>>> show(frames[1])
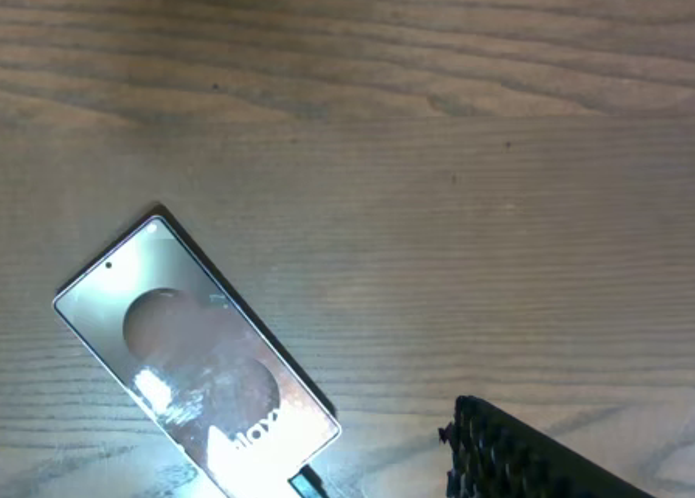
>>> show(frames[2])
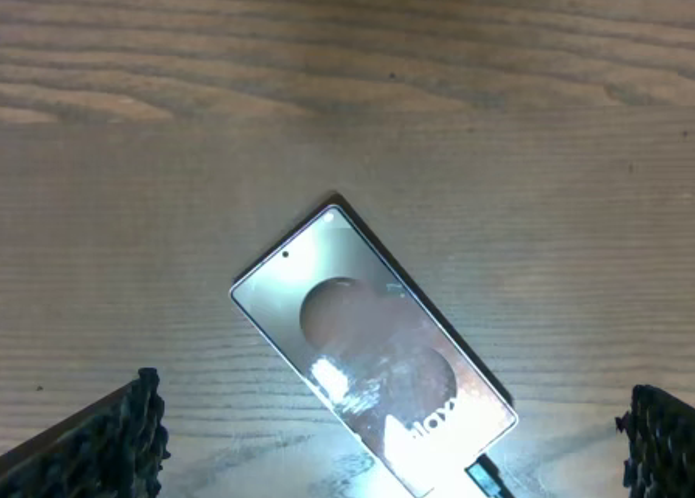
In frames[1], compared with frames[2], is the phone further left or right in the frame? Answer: Left.
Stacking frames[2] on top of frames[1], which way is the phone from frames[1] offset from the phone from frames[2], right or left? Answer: Left.
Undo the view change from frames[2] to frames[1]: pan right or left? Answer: Left.
